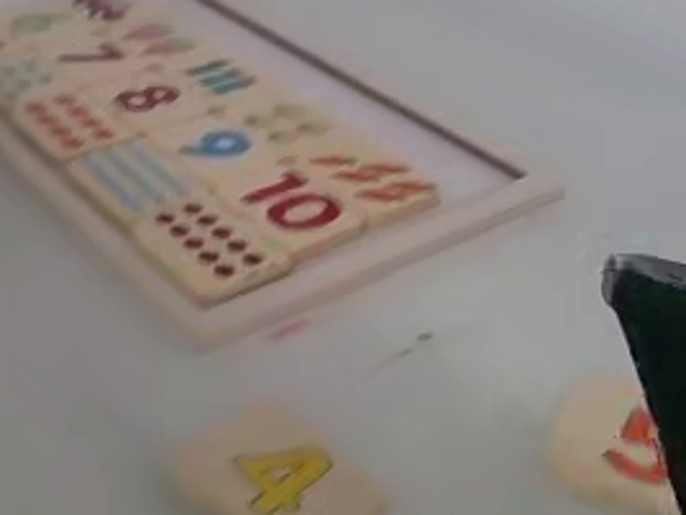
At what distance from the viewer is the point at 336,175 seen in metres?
0.30

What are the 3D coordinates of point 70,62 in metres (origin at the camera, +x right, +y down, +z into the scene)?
(-0.101, -0.072, 0.347)

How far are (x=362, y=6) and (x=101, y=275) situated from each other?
213 millimetres

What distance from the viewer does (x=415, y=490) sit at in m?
0.21

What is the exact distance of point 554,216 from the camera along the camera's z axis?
1.004 ft

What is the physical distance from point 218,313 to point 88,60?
0.15 m

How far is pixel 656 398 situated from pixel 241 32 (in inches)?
12.35

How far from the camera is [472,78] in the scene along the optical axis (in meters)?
0.38

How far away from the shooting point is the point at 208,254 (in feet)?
0.87

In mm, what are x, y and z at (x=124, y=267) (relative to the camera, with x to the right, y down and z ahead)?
(-60, 2, 259)

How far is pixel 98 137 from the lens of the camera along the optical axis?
0.31m

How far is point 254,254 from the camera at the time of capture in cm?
26.7

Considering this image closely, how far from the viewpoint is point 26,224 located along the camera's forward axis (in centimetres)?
27.2

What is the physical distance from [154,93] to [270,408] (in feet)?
0.50

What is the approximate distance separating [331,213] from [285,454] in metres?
0.09

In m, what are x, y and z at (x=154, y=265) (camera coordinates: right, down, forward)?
(-0.052, 0.002, 0.261)

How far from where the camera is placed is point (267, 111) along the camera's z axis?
0.34 metres

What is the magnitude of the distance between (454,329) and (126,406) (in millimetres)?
87
